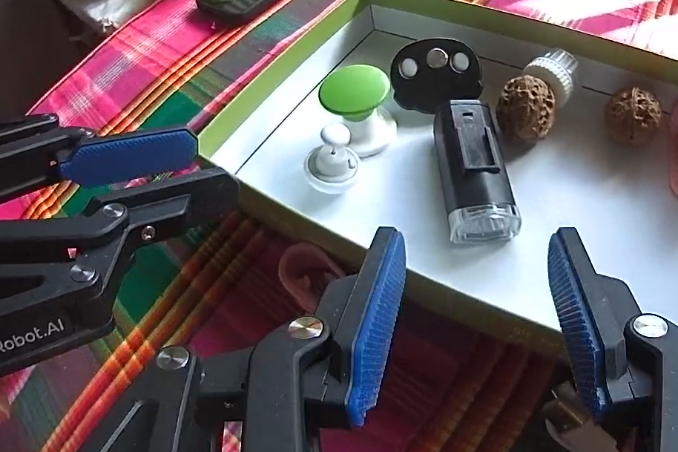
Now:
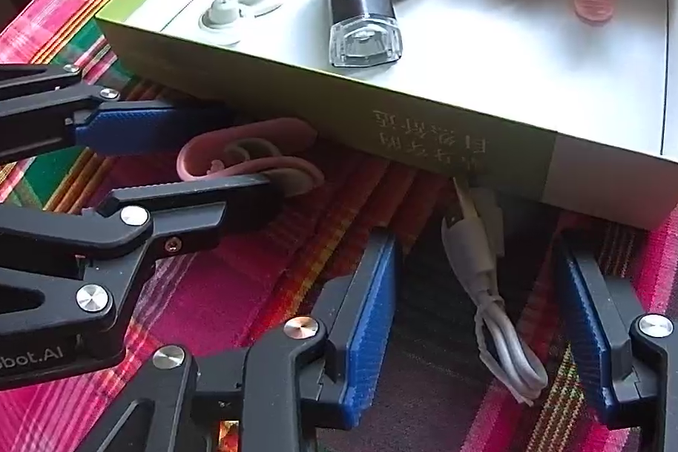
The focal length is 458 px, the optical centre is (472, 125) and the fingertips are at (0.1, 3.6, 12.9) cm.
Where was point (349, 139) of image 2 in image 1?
[468, 322]
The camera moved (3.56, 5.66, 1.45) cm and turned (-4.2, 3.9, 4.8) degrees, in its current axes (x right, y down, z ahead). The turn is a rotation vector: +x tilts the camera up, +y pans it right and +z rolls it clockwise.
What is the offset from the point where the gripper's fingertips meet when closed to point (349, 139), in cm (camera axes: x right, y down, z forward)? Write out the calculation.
In image 1: (468, 322)
Lens distortion: too large to triangulate
Estimated depth ~ 14.4 cm
Right of the camera = (x - centre x) * depth / focal length = (349 - 472) * 14.4 / 458 = -3.9 cm
Down from the camera = (y - centre y) * depth / focal length = (139 - 125) * 14.4 / 458 = 0.4 cm
Offset = (right, down, depth) - fingertips = (-3.9, 0.4, 14.4) - (0.1, 3.6, 12.9) = (-4.0, -3.2, 1.5) cm
Would the fingertips close on that exact spot? no
